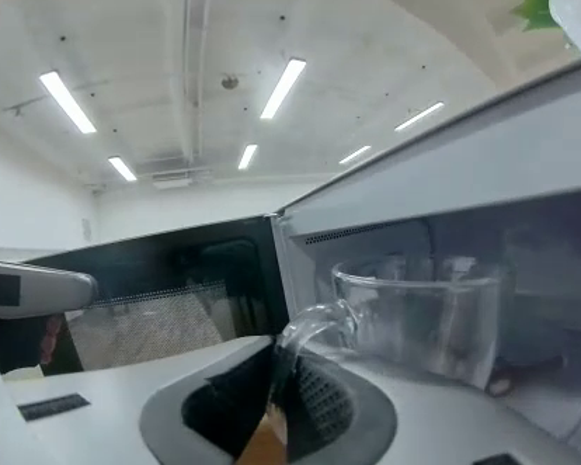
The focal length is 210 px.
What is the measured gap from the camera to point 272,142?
589.6 centimetres

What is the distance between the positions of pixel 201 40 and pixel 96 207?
5.519 meters

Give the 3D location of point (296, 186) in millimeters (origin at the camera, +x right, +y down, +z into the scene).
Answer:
(217, -1522, 6898)

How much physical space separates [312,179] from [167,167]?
4574mm

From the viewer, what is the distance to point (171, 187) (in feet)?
18.584

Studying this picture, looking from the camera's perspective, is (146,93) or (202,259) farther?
(146,93)

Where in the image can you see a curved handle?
(306, 322)

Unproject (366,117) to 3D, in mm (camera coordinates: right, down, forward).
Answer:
(2153, -3177, 5351)

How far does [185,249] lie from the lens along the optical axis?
20.8 centimetres

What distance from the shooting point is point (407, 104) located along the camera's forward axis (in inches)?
189.68

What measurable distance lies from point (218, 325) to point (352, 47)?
4.322 m

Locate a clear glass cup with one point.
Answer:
(428, 316)

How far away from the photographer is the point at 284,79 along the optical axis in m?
2.357

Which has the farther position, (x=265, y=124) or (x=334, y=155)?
(x=334, y=155)

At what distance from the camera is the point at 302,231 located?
0.207 m

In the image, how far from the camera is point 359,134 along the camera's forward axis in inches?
252.41

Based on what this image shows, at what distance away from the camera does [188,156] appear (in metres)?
4.971

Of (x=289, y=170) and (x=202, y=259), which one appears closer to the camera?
(x=202, y=259)

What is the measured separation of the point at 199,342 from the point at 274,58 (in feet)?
13.118
